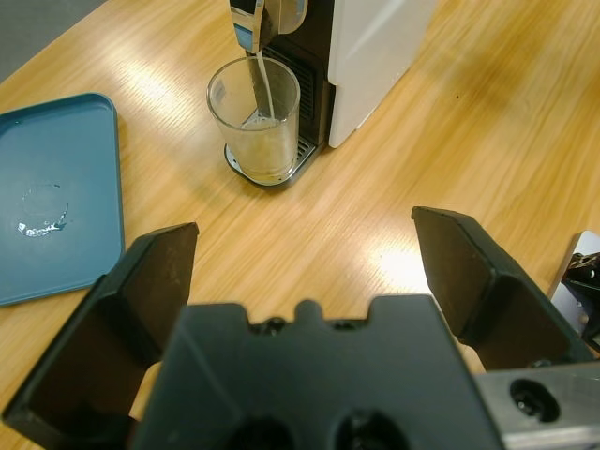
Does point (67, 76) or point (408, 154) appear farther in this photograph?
point (67, 76)

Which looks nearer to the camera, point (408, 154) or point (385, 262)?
point (385, 262)

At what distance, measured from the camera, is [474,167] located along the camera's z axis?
1.068 feet

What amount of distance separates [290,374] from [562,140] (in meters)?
0.459

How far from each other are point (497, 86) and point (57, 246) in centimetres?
55.7

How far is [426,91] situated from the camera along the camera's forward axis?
1.166 feet

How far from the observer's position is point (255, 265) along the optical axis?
0.290 metres

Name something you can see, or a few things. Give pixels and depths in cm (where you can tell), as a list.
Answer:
- clear glass [254,116]
- coffee [267,159]: 25.5 cm

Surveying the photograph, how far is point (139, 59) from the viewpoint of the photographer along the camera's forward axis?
36.4cm

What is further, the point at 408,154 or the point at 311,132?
the point at 408,154

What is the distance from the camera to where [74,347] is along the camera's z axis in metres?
0.061

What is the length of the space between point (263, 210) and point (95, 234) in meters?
0.180

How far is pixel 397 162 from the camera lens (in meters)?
0.326

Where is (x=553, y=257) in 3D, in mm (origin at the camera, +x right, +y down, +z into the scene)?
(267, 16, 297)

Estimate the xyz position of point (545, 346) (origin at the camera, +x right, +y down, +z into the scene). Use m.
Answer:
(0.055, 0.024, 0.063)

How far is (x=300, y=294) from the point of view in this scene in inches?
11.12

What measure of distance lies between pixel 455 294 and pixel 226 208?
26.2 centimetres

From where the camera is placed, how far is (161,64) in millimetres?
362
